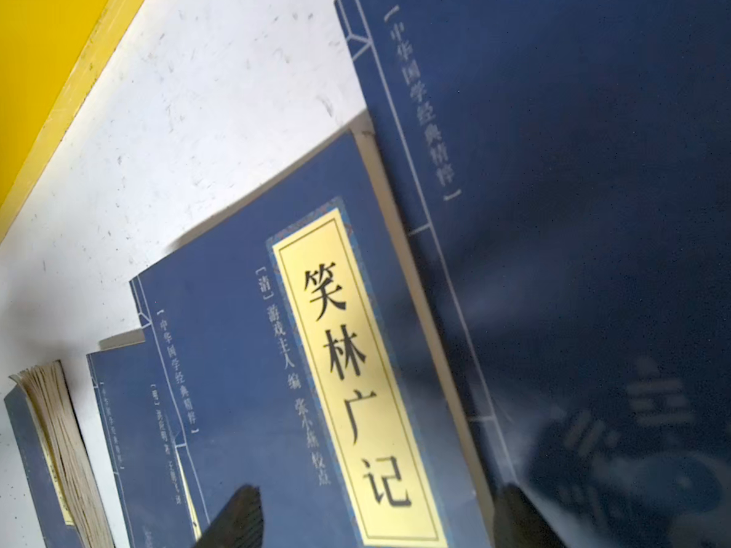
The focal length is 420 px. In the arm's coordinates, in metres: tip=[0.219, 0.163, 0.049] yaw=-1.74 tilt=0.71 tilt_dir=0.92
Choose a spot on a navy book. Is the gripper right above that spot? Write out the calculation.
Navy book: at (699, 304)
Spot straight below the gripper: (426, 456)
Error right in the image: about 0.055 m
Error up in the image: about 0.047 m
Image right, in the arm's axes = (cos(yaw), sin(yaw)) = (cos(-1.74), sin(-1.74)) = (-0.168, -0.986)
Image up, in the arm's axes = (-sin(yaw), cos(yaw)) = (0.986, -0.168)
Move = error right * image right + error up * image up = 0.055 * (-0.168, -0.986) + 0.047 * (0.986, -0.168) = (0.037, -0.062) m
Target = tip + move = (0.219, 0.163) + (0.037, -0.062) = (0.256, 0.101) m
Length of the move = sqrt(0.037^2 + (-0.062)^2) = 0.072 m
Lined up (within 0.02 m)? 0.072 >= 0.02, so no
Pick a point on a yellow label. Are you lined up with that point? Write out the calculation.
Yellow label: at (363, 406)
Spot straight below the gripper: (426, 456)
Error right in the image: about -0.021 m
Error up in the image: about 0.008 m
Image right, in the arm's axes = (cos(yaw), sin(yaw)) = (cos(-1.74), sin(-1.74)) = (-0.168, -0.986)
Image up, in the arm's axes = (-sin(yaw), cos(yaw)) = (0.986, -0.168)
Move = error right * image right + error up * image up = -0.021 * (-0.168, -0.986) + 0.008 * (0.986, -0.168) = (0.011, 0.019) m
Target = tip + move = (0.219, 0.163) + (0.011, 0.019) = (0.230, 0.182) m
Length of the move = sqrt(0.011^2 + 0.019^2) = 0.022 m
Lined up (within 0.02 m)? 0.022 >= 0.02, so no
